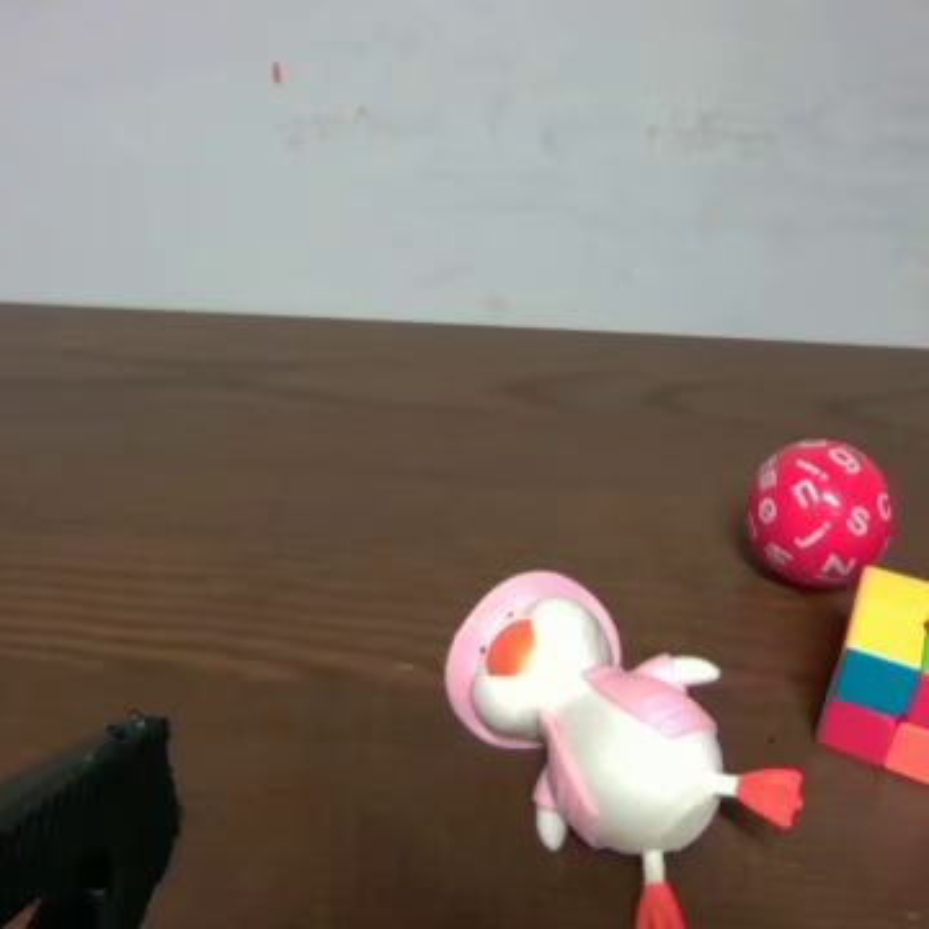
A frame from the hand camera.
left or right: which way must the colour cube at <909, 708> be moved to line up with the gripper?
Left

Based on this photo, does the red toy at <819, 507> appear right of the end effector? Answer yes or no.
Yes

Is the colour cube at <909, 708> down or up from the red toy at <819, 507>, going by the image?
Down

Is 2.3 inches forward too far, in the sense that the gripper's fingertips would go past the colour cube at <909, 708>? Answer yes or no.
No

